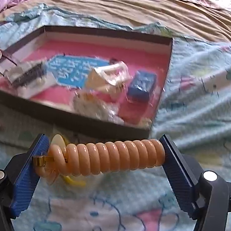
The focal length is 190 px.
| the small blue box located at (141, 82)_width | 3.3 cm |
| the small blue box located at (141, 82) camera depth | 24.5 cm |
